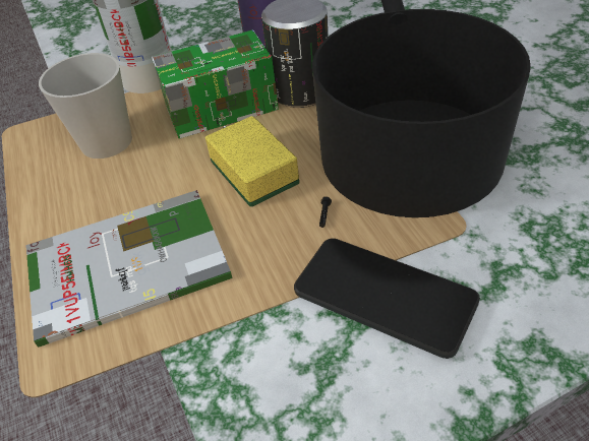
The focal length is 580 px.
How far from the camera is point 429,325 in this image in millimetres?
470

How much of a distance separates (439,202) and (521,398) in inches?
7.60

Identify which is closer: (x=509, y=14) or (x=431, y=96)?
(x=431, y=96)

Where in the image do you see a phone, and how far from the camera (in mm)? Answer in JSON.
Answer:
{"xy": [389, 297], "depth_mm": 493}

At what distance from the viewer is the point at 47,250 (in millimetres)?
565

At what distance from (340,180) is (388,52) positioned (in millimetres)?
171

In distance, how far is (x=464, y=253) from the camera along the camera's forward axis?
0.532 m

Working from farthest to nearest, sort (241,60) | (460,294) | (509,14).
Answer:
(509,14) → (241,60) → (460,294)

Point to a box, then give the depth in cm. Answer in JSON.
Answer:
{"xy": [217, 82], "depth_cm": 65.4}

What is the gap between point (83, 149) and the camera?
668 mm

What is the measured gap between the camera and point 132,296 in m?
0.516

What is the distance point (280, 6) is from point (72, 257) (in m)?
0.356

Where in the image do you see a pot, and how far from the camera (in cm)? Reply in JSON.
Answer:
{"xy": [417, 86], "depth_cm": 67.8}

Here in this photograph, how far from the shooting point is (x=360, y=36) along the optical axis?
0.622m

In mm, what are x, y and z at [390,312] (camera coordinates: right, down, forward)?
(79, 76, 482)

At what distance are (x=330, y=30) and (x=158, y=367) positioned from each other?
1.000 metres

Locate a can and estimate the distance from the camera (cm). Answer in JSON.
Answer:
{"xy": [294, 46], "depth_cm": 64.4}

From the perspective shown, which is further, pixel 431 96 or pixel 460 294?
pixel 431 96

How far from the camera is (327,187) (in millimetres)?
606

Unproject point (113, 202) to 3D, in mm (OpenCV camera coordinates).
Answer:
(-193, -19, 618)

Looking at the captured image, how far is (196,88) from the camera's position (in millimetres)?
650
